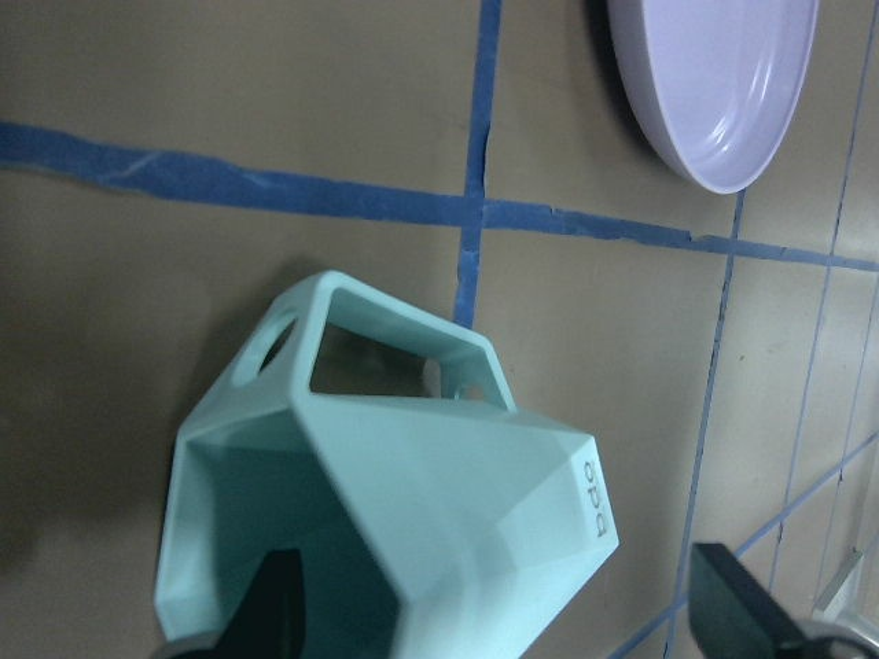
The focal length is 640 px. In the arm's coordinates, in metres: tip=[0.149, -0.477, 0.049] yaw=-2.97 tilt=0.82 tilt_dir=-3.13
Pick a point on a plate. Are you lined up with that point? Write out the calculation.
Plate: pixel (712, 69)
Going straight down, the gripper lands at: (492, 560)
Error right in the picture ≈ 0.223 m
Error up in the picture ≈ 0.144 m
Picture right, in the arm's axes = (cos(yaw), sin(yaw)) = (cos(-2.97), sin(-2.97)) = (-0.985, -0.171)
Picture up, in the arm's axes = (-sin(yaw), cos(yaw)) = (0.171, -0.985)
Move = error right * picture right + error up * picture up = 0.223 * (-0.985, -0.171) + 0.144 * (0.171, -0.985) = (-0.195, -0.180) m
New position = tip + move = (0.149, -0.477) + (-0.195, -0.180) = (-0.046, -0.657) m
Distance to move = sqrt((-0.195)^2 + (-0.180)^2) = 0.265 m
Lined up (within 0.02 m)? 0.265 >= 0.02, so no
